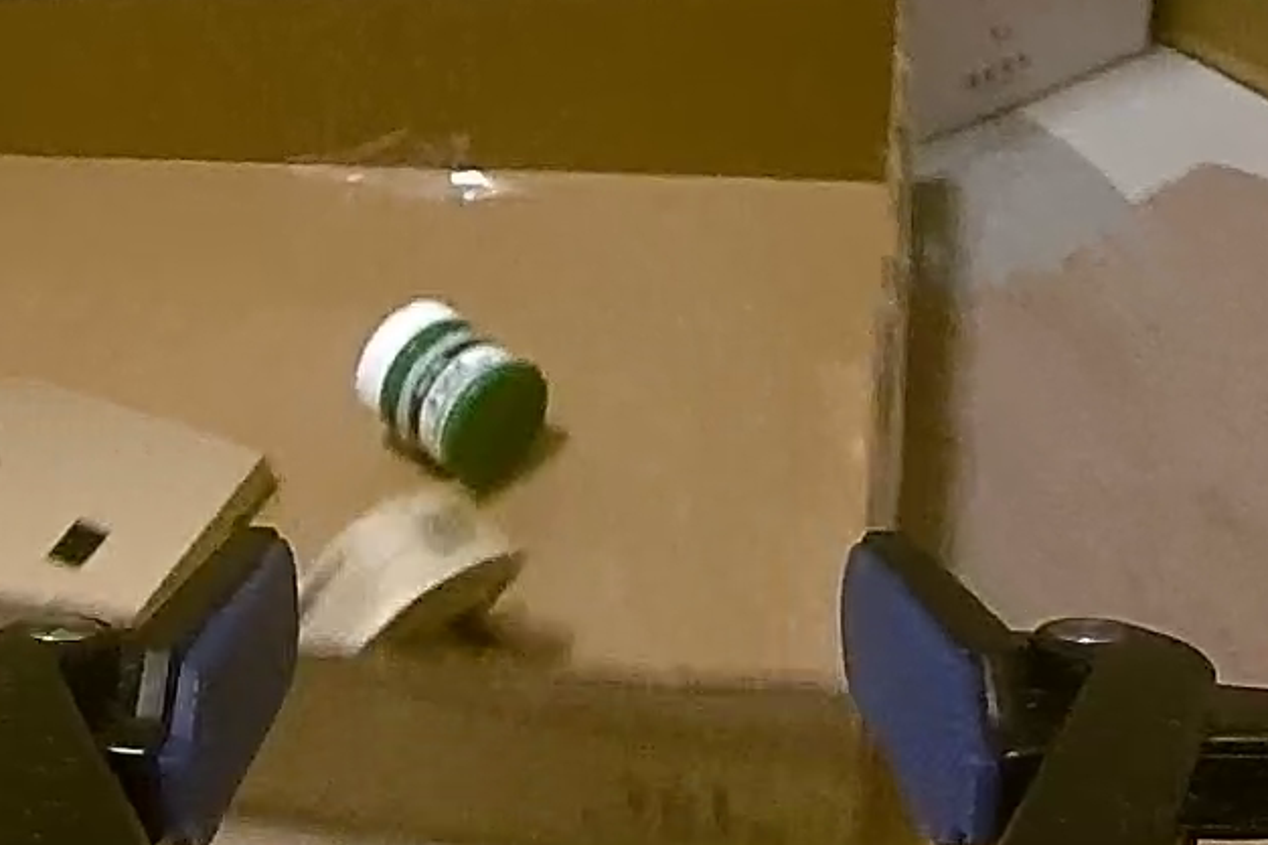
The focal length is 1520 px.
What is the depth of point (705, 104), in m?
0.409
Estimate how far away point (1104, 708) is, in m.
0.084
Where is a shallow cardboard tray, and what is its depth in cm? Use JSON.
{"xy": [373, 31], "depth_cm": 41.5}
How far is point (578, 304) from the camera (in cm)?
39.0
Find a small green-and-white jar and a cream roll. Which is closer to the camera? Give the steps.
Small green-and-white jar: at (450, 386), depth: about 33.2 cm
Cream roll: at (414, 562), depth: about 25.9 cm
Comparison: 25.9 < 33.2
Answer: cream roll
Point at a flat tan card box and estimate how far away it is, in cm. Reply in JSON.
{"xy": [55, 497], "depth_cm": 34.1}
